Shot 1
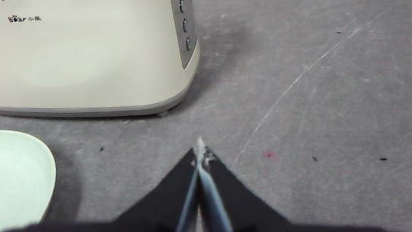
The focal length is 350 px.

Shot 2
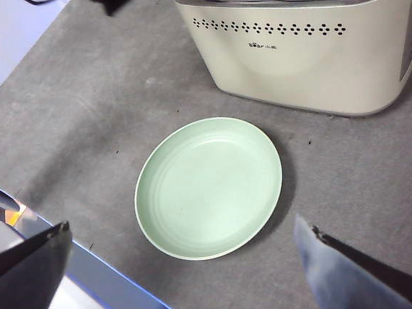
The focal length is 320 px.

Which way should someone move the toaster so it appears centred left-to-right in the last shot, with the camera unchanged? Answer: Left.
